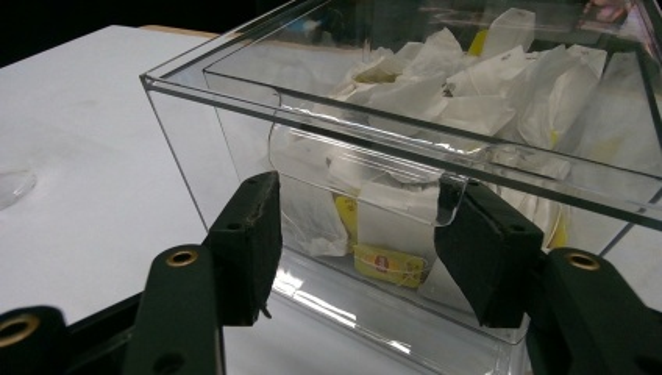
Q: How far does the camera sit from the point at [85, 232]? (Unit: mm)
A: 213 millimeters, roughly.
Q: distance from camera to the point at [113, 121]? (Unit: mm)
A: That's 311 millimeters.
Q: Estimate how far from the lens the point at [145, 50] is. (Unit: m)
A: Approximately 0.432 meters.
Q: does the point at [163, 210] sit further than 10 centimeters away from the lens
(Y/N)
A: Y.
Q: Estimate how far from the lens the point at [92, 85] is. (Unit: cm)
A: Looks like 36.6 centimeters.
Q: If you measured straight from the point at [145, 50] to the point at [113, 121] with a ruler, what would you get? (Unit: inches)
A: 6.7 inches
